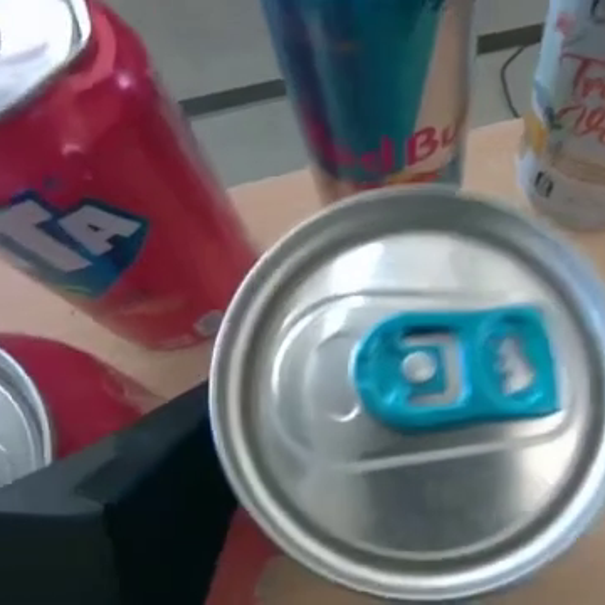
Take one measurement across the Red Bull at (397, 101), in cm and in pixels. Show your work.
Physical size ≈ 4.6 cm
Opposite edges: (293, 101), (466, 101)
Apparent size = 466 - 293 = 173 px
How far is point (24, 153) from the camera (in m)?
0.112
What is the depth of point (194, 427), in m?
0.077
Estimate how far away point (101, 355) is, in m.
0.220
